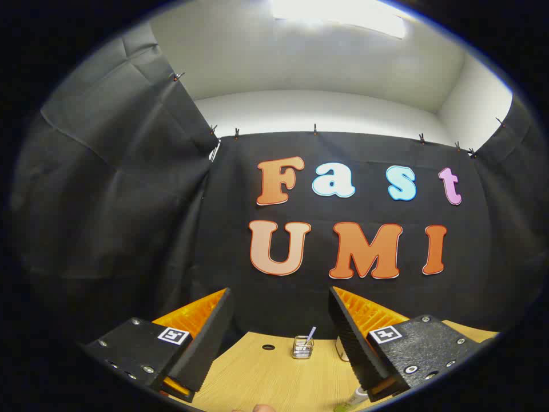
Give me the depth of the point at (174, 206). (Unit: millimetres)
765 millimetres
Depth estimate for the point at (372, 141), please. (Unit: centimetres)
103.3 centimetres
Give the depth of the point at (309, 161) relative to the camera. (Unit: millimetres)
1030 millimetres
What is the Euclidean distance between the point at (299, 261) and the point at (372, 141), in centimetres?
96.3 centimetres
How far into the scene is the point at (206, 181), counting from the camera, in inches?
42.2 inches
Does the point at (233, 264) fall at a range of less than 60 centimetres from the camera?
nope
